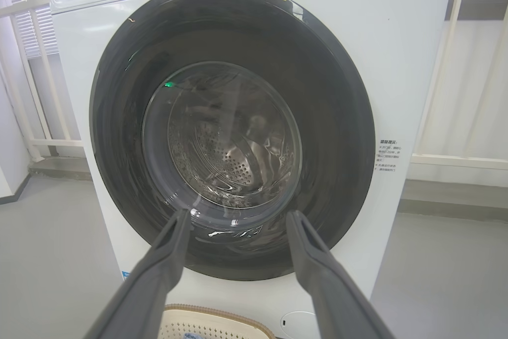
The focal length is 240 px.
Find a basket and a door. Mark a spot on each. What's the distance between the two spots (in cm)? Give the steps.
Basket: pixel (221, 326), depth ≈ 47.3 cm
Door: pixel (335, 148), depth ≈ 31.0 cm
Gap in the image plane ≈ 36.4 cm
Depth gap = 47.3 - 31.0 = 16.3 cm
Straight-line distance = √(gap in the image plane² + depth gap²) = √(36.4² + 16.3²) = 39.9 cm
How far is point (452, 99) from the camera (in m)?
0.937
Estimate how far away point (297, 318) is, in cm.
48.0
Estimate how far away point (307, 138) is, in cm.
33.4
